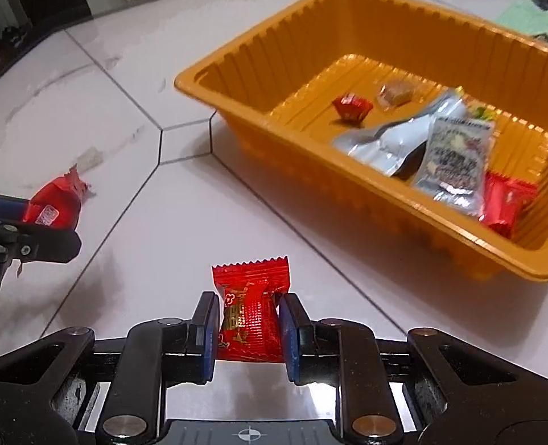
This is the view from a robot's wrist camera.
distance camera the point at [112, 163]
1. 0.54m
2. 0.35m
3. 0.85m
2
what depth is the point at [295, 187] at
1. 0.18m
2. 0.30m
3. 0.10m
2
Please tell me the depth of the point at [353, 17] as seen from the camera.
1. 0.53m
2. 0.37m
2
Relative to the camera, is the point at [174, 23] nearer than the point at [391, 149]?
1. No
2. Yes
1
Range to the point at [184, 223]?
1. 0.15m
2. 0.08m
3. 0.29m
3
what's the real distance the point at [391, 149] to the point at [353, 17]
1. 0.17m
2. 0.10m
1
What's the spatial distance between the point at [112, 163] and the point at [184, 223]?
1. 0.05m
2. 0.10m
2
